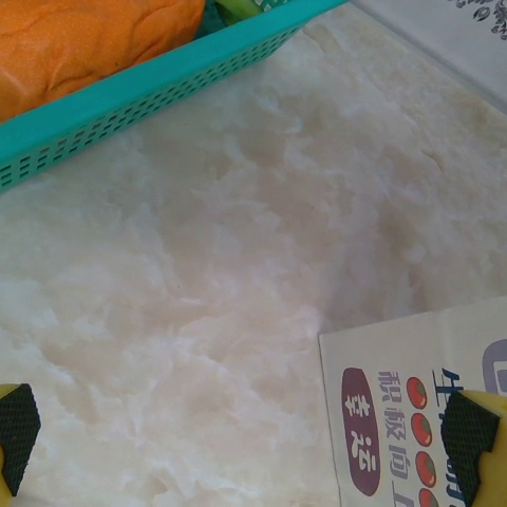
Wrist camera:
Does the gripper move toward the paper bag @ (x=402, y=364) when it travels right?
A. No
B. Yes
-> B.
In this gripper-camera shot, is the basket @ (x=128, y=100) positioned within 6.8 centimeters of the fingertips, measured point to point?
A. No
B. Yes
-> A.
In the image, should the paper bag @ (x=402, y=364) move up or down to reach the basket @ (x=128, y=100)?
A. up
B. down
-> A.
